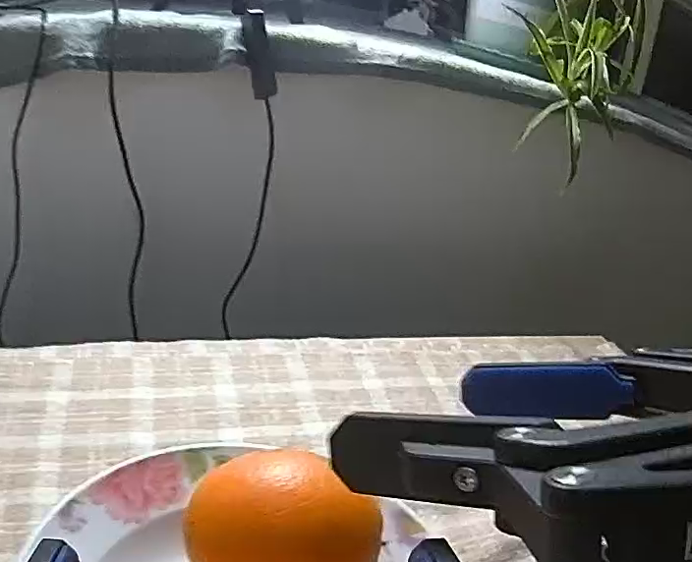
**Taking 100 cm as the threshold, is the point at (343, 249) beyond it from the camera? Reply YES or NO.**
NO.

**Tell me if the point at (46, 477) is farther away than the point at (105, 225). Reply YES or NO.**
NO.

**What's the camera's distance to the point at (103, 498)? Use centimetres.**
22.5 cm.

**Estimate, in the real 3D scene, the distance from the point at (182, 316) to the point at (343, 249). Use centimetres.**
15.5 cm.

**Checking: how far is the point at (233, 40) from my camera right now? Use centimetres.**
43.2 cm.

